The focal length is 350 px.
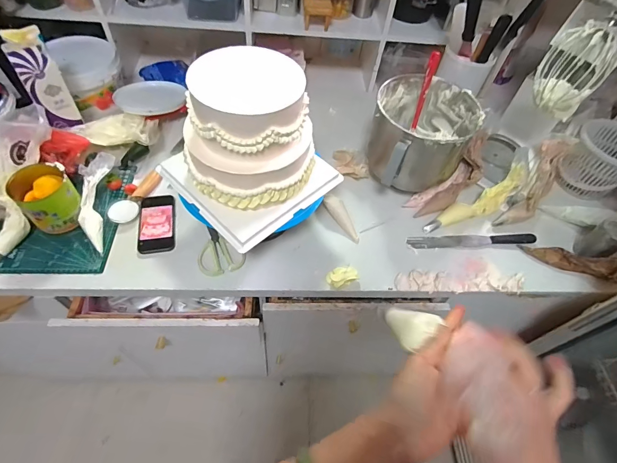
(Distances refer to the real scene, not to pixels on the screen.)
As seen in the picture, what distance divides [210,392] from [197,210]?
103.9cm

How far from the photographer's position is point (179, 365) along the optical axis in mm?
1416

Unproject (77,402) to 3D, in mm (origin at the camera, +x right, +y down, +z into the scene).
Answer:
(-902, 666, 1371)

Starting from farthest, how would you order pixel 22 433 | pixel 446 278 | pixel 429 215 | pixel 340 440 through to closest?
pixel 22 433 → pixel 429 215 → pixel 446 278 → pixel 340 440

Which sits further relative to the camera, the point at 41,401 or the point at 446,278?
the point at 41,401

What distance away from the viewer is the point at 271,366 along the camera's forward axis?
135.7cm

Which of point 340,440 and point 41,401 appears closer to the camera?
point 340,440

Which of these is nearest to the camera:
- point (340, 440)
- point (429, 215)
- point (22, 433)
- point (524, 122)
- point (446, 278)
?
point (340, 440)

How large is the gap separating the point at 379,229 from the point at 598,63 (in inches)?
21.59

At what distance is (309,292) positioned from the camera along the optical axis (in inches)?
28.20

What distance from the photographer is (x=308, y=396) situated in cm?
133.2

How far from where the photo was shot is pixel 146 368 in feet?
4.61

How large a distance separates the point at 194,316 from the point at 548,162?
934 mm

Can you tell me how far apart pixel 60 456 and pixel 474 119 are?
1.78 m

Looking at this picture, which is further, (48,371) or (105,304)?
(48,371)

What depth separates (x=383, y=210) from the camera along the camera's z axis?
0.86 metres

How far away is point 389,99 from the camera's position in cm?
83.9

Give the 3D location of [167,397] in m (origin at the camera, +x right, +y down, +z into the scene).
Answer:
(-0.557, 0.659, 1.391)

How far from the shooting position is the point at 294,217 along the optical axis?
66.9 centimetres

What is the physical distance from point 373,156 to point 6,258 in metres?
0.81

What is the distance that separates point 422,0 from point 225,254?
90.7 centimetres

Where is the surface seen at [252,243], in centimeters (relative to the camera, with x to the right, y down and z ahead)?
(-9.8, 2.2, 61.6)

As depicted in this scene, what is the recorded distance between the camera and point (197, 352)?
4.687 ft
